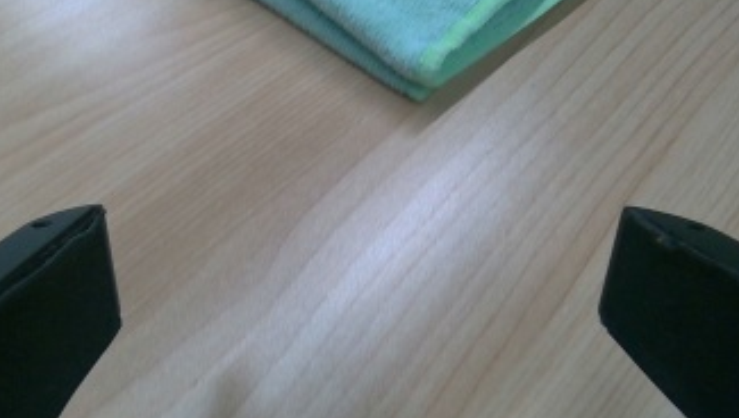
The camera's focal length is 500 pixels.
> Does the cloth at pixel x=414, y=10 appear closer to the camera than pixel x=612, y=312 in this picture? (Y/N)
N
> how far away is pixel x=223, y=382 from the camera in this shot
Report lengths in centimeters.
It's 13.1 centimeters away.
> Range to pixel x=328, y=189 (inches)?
It's 6.4 inches away.
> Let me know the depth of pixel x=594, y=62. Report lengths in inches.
It's about 7.7 inches away.
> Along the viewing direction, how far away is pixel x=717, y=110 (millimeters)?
I'd say 186 millimeters.
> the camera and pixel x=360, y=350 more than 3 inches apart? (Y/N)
Y
